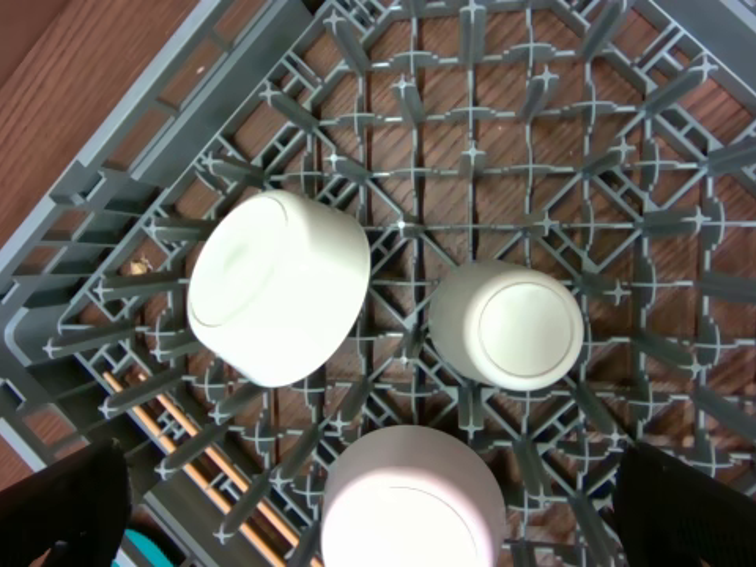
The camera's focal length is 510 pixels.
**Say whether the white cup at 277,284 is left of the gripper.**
yes

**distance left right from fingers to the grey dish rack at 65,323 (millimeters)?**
Looks like 244mm left.

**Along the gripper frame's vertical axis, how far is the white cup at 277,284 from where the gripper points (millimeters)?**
It's 39mm down.

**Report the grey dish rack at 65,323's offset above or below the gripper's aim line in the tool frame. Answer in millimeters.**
It's 127mm down.

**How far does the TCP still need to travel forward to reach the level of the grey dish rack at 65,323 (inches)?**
11.0in or so.

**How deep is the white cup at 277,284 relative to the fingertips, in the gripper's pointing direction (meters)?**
Around 0.166m forward.

